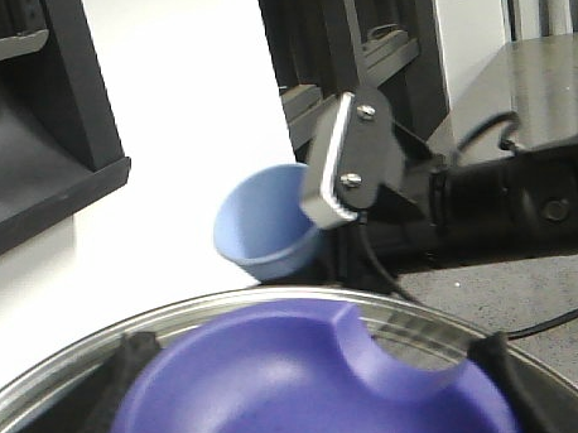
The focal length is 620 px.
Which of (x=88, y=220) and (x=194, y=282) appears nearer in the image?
(x=88, y=220)

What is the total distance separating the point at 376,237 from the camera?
0.36m

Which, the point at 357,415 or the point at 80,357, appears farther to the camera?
the point at 80,357

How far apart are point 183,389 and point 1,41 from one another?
14.55 inches

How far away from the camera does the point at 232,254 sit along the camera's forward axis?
405 mm

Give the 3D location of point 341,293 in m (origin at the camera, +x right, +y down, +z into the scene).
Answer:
(0.019, 0.028, 0.222)

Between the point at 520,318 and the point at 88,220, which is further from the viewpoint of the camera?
the point at 520,318

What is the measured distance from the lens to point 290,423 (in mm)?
105

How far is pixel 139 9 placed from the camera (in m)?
0.60

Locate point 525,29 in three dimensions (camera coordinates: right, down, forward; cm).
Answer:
(94.5, -74.6, 244.2)

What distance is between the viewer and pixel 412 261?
0.35 m

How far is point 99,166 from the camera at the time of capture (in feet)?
1.59

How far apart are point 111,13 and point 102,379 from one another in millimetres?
528

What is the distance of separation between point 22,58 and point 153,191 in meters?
0.21

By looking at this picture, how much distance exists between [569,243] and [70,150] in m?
0.36

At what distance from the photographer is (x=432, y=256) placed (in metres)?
0.34

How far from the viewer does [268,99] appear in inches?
32.30

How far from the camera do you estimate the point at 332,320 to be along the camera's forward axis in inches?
4.38

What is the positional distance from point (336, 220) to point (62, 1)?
0.27 meters

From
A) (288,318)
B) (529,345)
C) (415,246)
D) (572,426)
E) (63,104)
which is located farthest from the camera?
(529,345)

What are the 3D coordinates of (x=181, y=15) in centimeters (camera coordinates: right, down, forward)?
(-11.3, -21.1, 65.6)

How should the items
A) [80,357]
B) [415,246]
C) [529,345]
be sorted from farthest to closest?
[529,345] > [415,246] > [80,357]

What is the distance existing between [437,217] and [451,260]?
2.8 cm
